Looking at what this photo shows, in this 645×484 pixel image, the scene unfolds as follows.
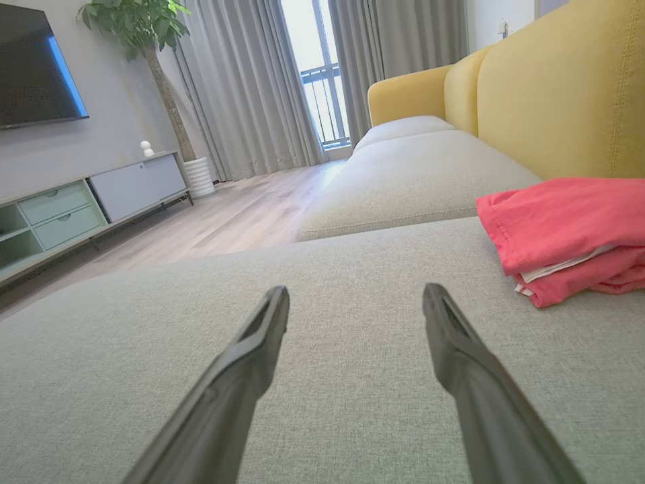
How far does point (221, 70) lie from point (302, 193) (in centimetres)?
210.9

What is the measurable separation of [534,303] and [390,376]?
0.434 ft

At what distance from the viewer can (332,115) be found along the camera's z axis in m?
3.88

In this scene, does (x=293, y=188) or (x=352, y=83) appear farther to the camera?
(x=352, y=83)

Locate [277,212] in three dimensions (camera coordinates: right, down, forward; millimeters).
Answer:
(-299, -193, 2276)

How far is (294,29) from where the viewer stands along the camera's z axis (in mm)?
3632

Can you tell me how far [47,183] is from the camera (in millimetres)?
2356

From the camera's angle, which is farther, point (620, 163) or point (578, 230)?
point (620, 163)

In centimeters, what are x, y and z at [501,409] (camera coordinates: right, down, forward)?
(3.5, 3.3, 6.0)

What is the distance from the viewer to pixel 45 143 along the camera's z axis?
239.2cm

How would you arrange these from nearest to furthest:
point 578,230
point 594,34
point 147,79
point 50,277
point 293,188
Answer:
point 578,230, point 594,34, point 50,277, point 293,188, point 147,79

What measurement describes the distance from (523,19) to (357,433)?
6.955 feet

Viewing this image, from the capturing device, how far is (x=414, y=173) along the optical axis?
0.80 metres

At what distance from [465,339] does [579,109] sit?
2.241ft

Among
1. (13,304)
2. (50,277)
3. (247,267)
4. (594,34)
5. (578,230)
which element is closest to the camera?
(578,230)

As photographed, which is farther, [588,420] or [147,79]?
[147,79]

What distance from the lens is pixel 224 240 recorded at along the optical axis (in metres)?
1.95

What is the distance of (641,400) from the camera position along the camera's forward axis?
159mm

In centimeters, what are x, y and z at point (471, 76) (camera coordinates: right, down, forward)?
(68.5, -76.3, 151.6)

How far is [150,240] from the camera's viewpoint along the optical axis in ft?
7.70

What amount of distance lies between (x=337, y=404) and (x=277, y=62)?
401.4 cm

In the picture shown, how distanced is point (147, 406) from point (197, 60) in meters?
4.31

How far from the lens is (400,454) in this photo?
17.2cm
